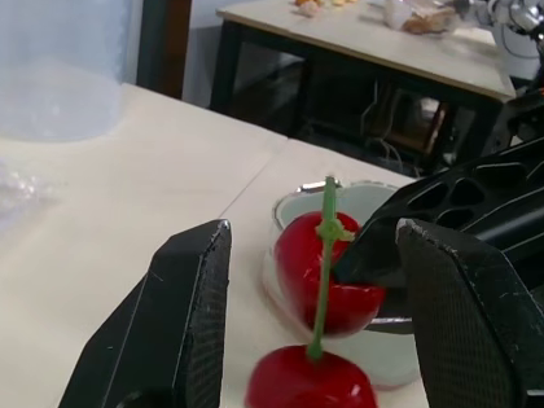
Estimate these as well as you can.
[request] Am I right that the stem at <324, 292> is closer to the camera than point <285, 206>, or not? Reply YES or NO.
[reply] YES.
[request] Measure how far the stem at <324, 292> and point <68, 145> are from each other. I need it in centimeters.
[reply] 51.8 centimeters.
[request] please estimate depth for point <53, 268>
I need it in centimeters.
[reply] 37.2 centimeters.
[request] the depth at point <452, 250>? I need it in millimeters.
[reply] 77 millimeters.
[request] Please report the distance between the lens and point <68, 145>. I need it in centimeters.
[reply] 55.8 centimeters.
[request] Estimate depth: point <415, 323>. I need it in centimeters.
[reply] 8.9 centimeters.
